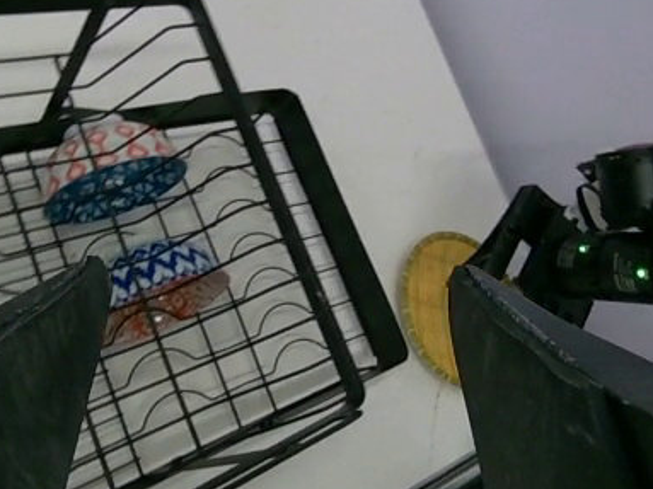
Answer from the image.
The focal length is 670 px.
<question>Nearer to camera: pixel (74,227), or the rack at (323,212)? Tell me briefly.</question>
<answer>Pixel (74,227), it seems.</answer>
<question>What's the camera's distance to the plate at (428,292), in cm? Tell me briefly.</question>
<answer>The depth is 74cm.</answer>
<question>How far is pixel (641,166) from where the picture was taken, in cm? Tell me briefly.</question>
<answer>It's roughly 50cm from the lens.</answer>
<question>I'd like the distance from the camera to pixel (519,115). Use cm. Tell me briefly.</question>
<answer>89cm from the camera.</answer>
